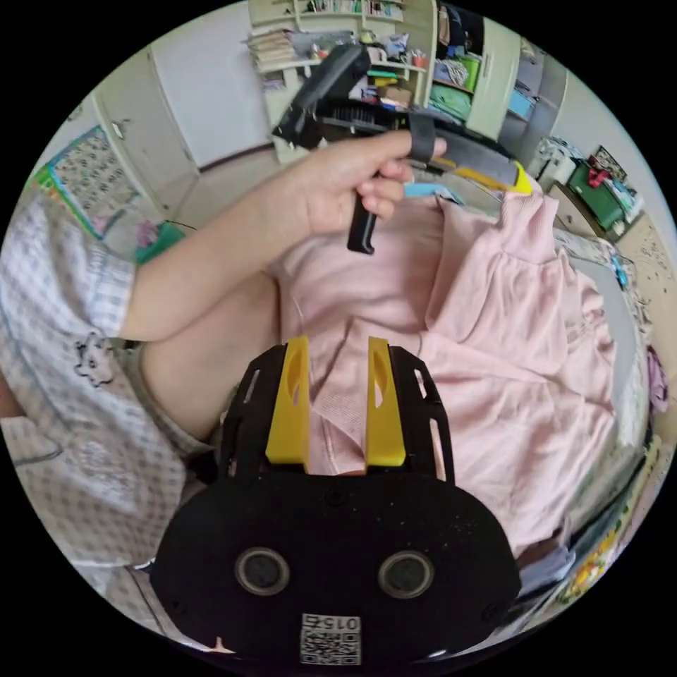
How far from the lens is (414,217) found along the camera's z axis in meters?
0.27

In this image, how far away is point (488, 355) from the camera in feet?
0.60

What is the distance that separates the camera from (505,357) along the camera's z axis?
0.585ft

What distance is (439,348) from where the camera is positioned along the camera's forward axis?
0.610 ft

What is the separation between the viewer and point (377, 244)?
0.24 meters

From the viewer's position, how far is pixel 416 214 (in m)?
0.27
